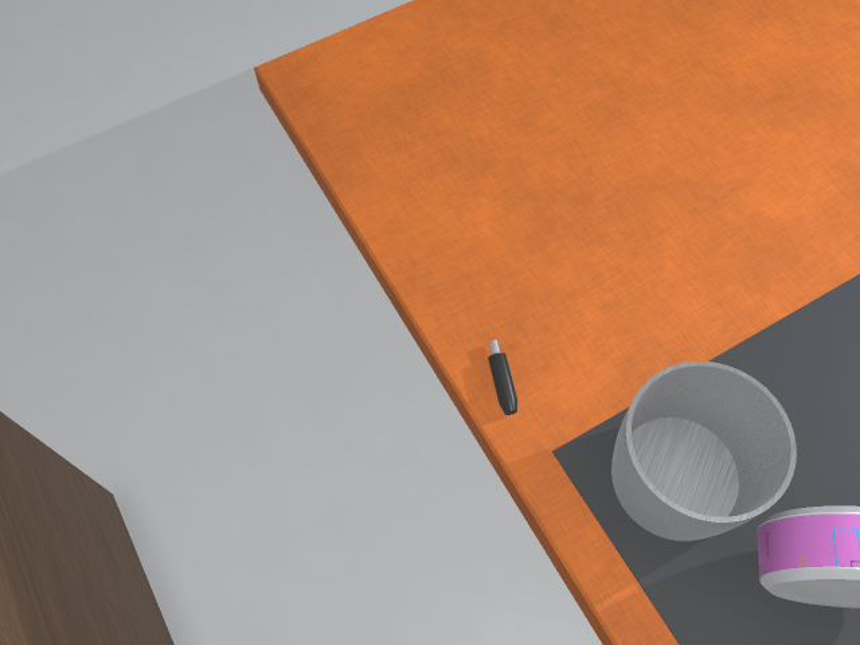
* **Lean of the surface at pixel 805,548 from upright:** 41°
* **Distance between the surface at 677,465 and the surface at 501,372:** 12 cm
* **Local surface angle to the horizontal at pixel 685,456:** 0°
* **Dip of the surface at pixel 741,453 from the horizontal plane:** 83°
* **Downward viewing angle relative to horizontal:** 64°
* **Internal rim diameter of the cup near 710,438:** 8 cm
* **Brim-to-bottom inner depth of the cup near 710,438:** 7 cm
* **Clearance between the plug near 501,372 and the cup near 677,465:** 6 cm
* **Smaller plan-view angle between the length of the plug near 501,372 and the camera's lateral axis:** 79°
